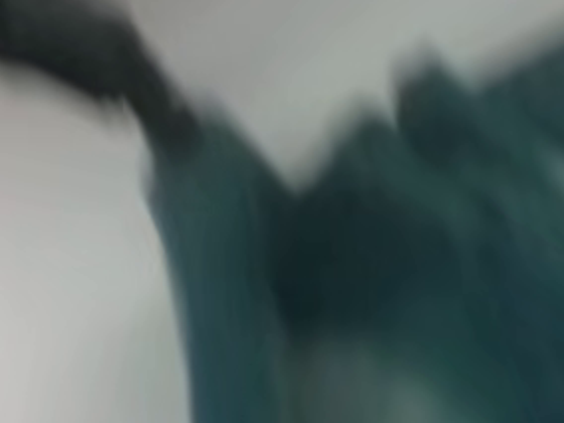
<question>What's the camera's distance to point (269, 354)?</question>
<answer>That's 48.6 cm.</answer>
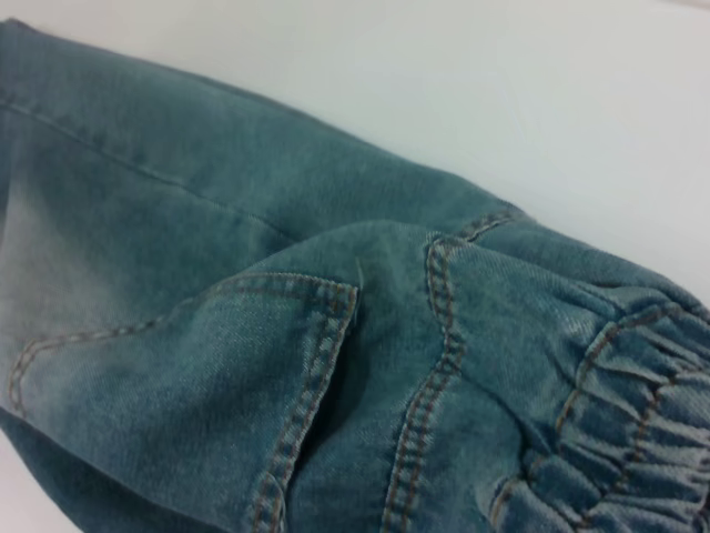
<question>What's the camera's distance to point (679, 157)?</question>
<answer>That's 28.5 cm.</answer>
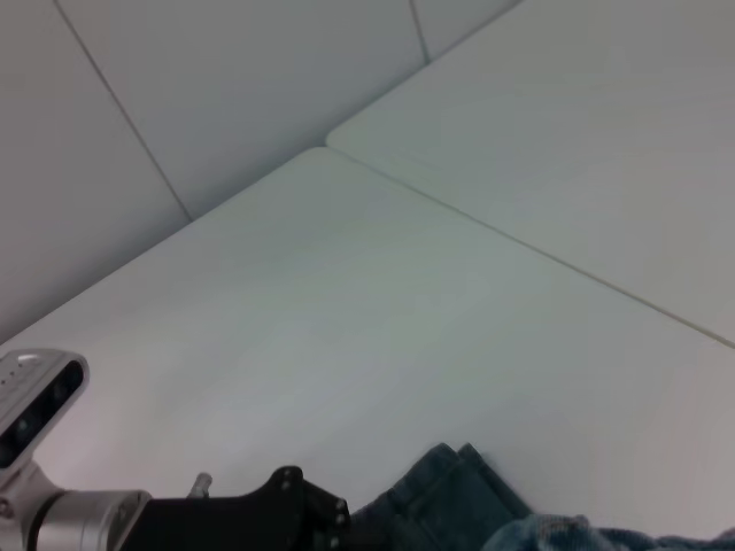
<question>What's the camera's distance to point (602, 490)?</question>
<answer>That's 44.0 cm.</answer>
